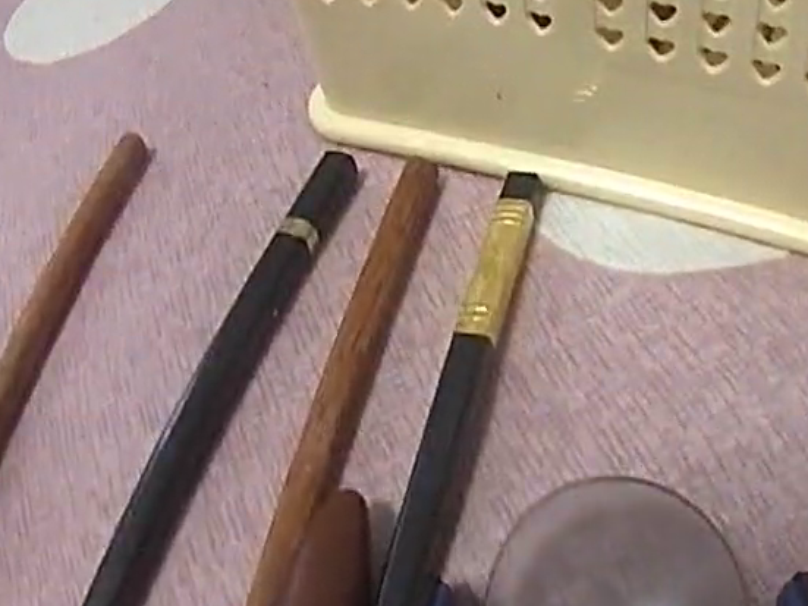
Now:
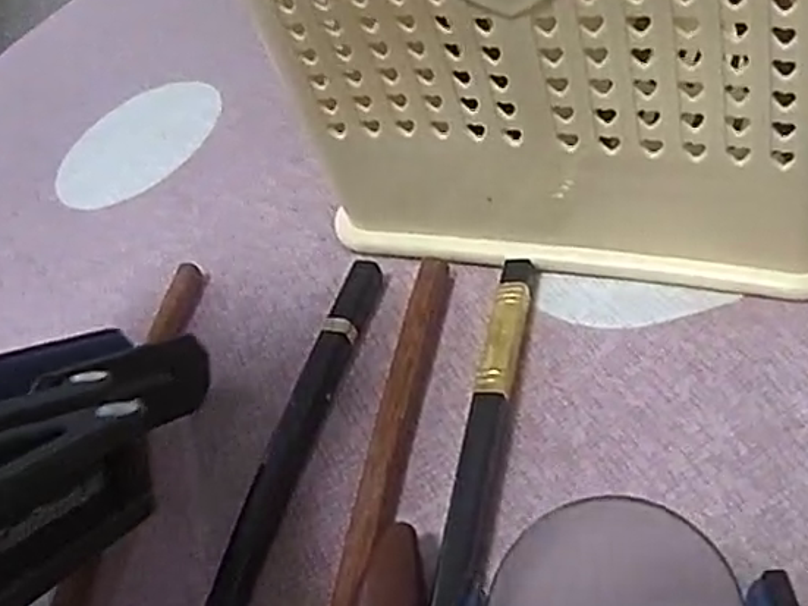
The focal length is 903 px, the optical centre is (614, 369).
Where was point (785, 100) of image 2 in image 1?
out of view
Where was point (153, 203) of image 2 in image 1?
[109, 61]
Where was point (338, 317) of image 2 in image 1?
[298, 218]
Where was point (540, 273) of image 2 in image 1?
[548, 192]
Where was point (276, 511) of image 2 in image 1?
[197, 450]
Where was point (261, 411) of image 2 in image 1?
[194, 322]
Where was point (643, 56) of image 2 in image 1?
out of view
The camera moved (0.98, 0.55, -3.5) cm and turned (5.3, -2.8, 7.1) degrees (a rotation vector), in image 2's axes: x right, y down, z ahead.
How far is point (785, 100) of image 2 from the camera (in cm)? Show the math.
Match in image 1: out of view, so can't triangulate
Estimated depth ≈ 16.3 cm
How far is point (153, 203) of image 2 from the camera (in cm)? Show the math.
Match in image 1: (109, 61)
Lens distortion: too large to triangulate
Estimated depth ≈ 25.5 cm
